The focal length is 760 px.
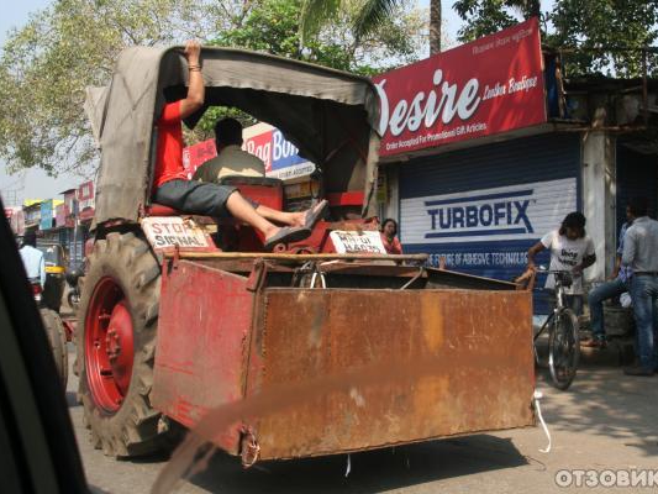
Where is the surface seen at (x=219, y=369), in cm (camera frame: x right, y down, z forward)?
(-56, 62, 388)

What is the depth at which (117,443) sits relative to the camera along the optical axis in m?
4.84

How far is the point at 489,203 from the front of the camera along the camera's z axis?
12865 millimetres

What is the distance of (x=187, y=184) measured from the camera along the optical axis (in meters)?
5.37

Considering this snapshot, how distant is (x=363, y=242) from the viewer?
5.53 meters

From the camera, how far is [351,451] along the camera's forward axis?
4.02m

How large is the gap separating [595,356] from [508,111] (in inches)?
153

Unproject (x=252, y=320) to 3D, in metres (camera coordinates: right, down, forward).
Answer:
(-0.37, 0.36, 3.72)

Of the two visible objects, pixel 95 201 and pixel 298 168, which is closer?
pixel 95 201

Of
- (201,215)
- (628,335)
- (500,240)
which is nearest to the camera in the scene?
(201,215)

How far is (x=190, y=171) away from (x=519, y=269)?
1051 cm

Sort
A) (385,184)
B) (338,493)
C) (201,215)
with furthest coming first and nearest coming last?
1. (385,184)
2. (201,215)
3. (338,493)

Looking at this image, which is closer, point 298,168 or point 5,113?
point 298,168

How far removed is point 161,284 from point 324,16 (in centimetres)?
1025

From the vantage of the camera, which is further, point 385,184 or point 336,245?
point 385,184

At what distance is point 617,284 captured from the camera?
914 centimetres

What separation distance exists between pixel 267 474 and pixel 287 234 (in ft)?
4.94

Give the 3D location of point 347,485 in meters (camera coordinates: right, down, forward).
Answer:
(0.11, 1.39, 4.44)

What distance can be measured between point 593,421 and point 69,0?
25.3 metres

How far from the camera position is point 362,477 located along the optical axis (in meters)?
4.64

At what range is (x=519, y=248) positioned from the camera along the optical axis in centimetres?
1227

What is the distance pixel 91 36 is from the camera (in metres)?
26.5

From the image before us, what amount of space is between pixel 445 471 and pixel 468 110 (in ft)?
27.1
